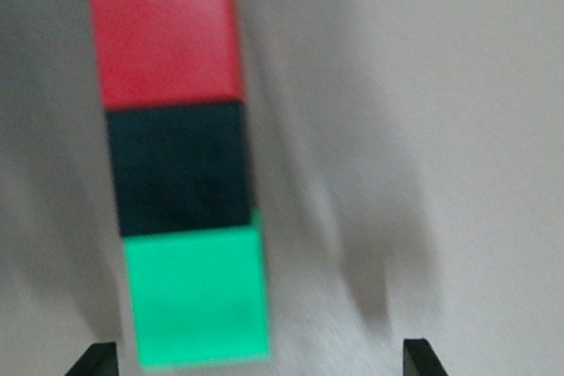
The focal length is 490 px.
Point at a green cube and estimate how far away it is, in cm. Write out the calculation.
Location: (196, 282)
Opposite edges: (191, 231), (208, 362)
Apparent span = √((208 - 191)² + (362 - 231)²) = 132 px
Actual span ≈ 3.5 cm
Distance from the camera = focal length · actual span / apparent span = 490 · 3.5 / 132 = 13.0 cm
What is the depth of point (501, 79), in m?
0.16
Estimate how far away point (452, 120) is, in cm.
16.3
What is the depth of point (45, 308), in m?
0.16
